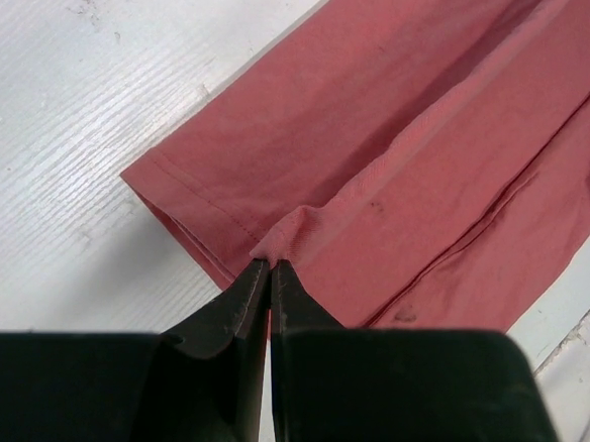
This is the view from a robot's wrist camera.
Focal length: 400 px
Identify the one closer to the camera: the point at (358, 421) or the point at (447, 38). The point at (358, 421)
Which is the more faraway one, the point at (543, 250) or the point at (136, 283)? The point at (543, 250)
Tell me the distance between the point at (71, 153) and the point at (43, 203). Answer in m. About 0.030m
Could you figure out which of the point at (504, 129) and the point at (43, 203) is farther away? The point at (504, 129)
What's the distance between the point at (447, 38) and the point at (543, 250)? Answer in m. About 0.180m
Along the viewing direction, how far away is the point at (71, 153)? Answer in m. About 0.205m
